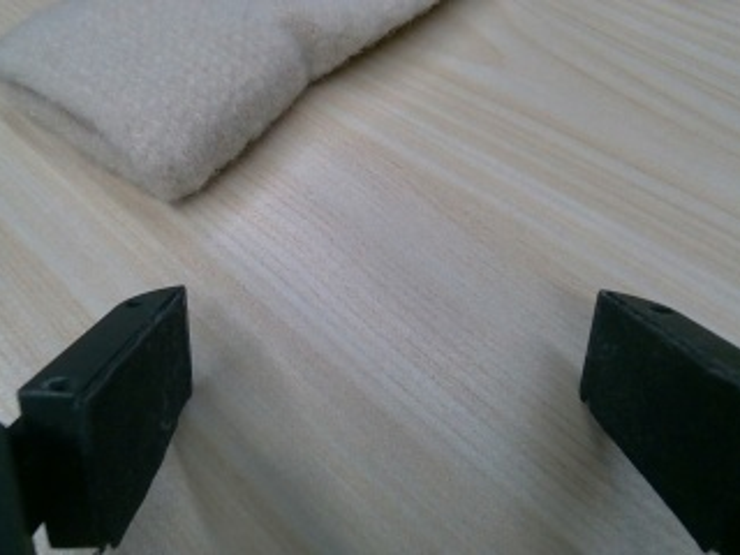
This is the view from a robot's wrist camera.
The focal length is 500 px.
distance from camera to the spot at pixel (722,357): 66mm
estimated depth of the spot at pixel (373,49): 155mm
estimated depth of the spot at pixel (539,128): 143mm
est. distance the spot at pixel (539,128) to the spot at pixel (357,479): 105mm
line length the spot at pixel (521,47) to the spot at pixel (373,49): 46mm
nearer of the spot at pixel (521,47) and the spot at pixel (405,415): The spot at pixel (405,415)
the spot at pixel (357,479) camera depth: 95mm
